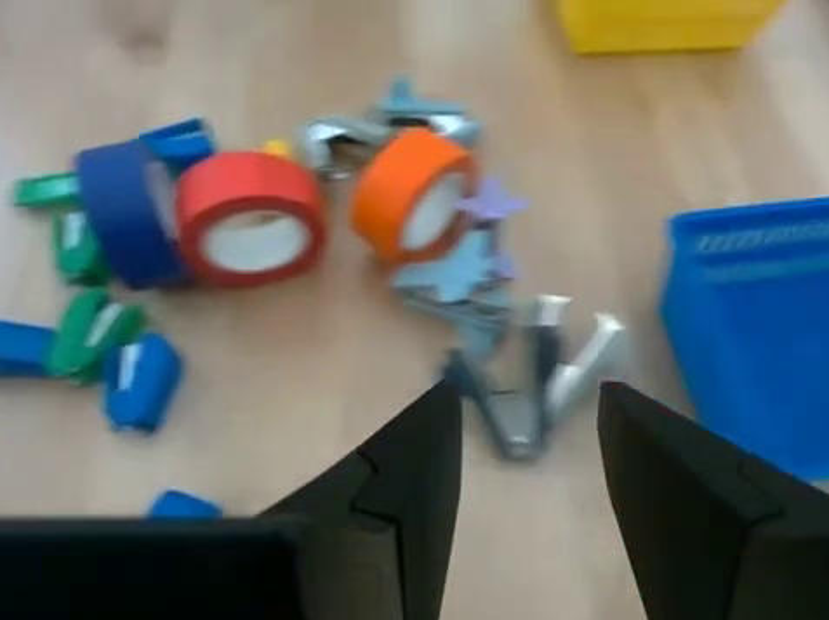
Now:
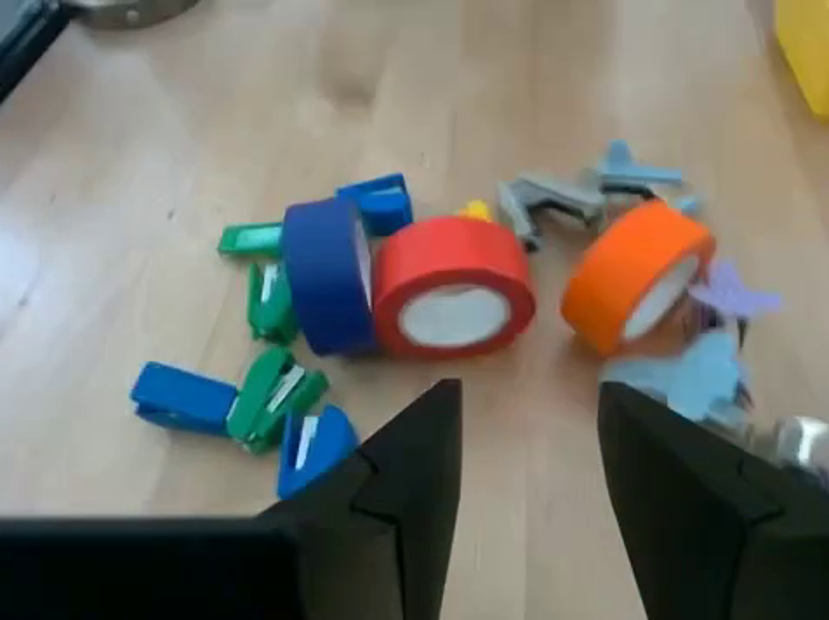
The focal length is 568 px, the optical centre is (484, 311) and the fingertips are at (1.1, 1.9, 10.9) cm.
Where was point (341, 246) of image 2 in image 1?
[136, 186]
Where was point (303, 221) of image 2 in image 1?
[97, 165]
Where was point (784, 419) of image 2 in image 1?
[530, 297]
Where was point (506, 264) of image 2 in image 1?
[295, 191]
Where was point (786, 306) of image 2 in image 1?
[541, 207]
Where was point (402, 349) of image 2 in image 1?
[213, 278]
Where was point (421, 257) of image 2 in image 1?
[211, 190]
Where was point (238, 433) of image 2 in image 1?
[59, 369]
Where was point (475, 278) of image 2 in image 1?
[266, 205]
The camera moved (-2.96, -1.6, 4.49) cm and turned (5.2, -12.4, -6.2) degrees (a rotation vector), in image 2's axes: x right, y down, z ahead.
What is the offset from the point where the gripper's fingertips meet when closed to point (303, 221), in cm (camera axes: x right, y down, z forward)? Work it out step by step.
Same point in image 1: (97, 165)
Lens distortion: small, but there's too little parallax to triangulate reliably
Estimated depth ≈ 20.6 cm
Right of the camera = (x - centre x) * depth / focal length = (303 - 484) * 20.6 / 568 = -6.6 cm
Down from the camera = (y - centre y) * depth / focal length = (221 - 311) * 20.6 / 568 = -3.3 cm
Offset = (right, down, depth) - fingertips = (-6.6, -3.3, 20.6) - (1.1, 1.9, 10.9) = (-7.7, -5.2, 9.7) cm
Between the fingers? no
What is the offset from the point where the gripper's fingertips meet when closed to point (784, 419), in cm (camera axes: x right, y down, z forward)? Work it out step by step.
Same point in image 1: (530, 297)
Lens distortion: small
Corrected for the turn = (530, 297) rotated by (-5.2, 12.4, 6.2) degrees = (657, 361)
Disparity in x = 657 - 784 = -127 px
Pixels from centre = 657 - 484 = 173 px
Depth = (focal length * move right - pixels from centre * move ahead) / disparity = (568 * (-2.96) - 173 * 4.49) / (-127) = (-1681.28 - 776.77) / (-127) = -2458.05 / (-127) = 19.4 cm
Right of the camera = (x - centre x) * depth / focal length = (784 - 484) * 19.4 / 568 = 10.2 cm
Down from the camera = (y - centre y) * depth / focal length = (419 - 311) * 19.4 / 568 = 3.7 cm
Offset = (right, down, depth) - fingertips = (10.2, 3.7, 19.4) - (1.1, 1.9, 10.9) = (9.1, 1.8, 8.5) cm
Between the fingers? no
